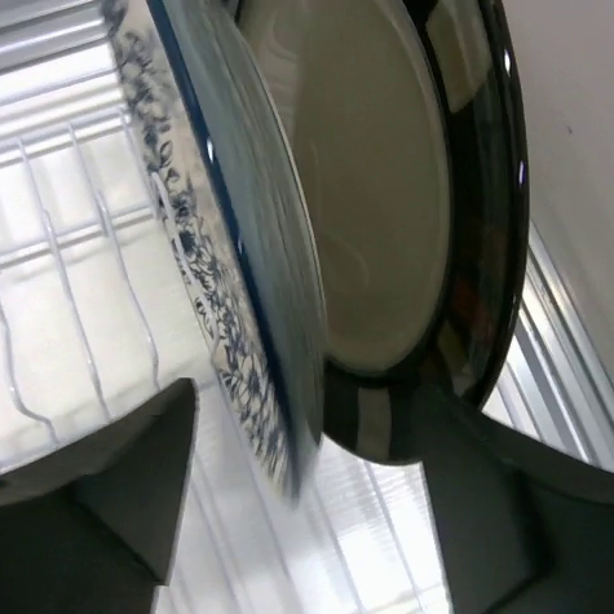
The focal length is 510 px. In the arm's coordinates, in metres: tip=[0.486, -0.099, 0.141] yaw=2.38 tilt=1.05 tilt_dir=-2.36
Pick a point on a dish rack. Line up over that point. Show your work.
Dish rack: pixel (350, 555)
Where the gripper would land: (294, 403)
Error right in the picture ≈ 0.033 m
Error up in the picture ≈ -0.086 m
Picture right, in the arm's axes = (cos(yaw), sin(yaw)) = (cos(2.38), sin(2.38)) = (-0.724, 0.690)
Picture up, in the arm's axes = (-sin(yaw), cos(yaw)) = (-0.690, -0.724)
Move = error right × picture right + error up × picture up = 0.033 × (-0.724, 0.690) + (-0.086) × (-0.690, -0.724) = (0.035, 0.085) m
Target = tip + move = (0.486, -0.099) + (0.035, 0.085) = (0.521, -0.014) m
Distance to move = √(0.035² + 0.085²) = 0.092 m
Lined up before moving (within 0.02 m)? 0.092 ≥ 0.02, so no
